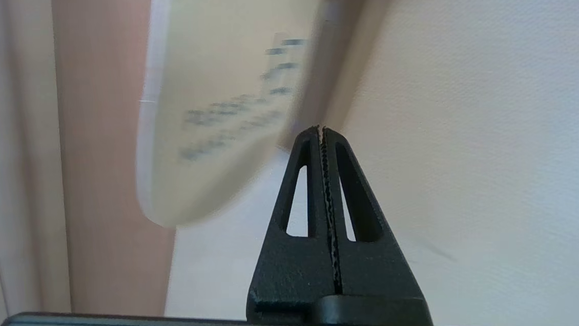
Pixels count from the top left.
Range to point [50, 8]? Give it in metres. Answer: 0.400 m
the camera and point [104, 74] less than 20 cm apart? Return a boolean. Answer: false
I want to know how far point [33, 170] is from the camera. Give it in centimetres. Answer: 46.9 cm
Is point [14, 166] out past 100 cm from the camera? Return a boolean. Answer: false
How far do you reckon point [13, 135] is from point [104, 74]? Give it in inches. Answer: 6.8 in
